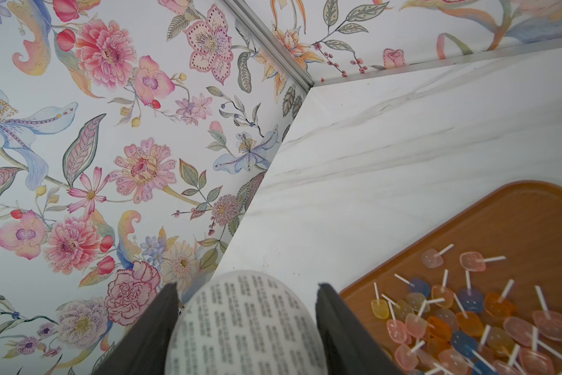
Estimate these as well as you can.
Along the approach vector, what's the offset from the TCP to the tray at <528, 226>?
Roughly 15.3 cm
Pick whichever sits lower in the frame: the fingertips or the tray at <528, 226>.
The fingertips
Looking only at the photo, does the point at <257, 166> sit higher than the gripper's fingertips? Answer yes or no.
Yes
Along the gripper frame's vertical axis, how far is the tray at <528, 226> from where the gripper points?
9.1 cm down
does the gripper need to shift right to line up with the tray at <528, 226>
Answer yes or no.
Yes
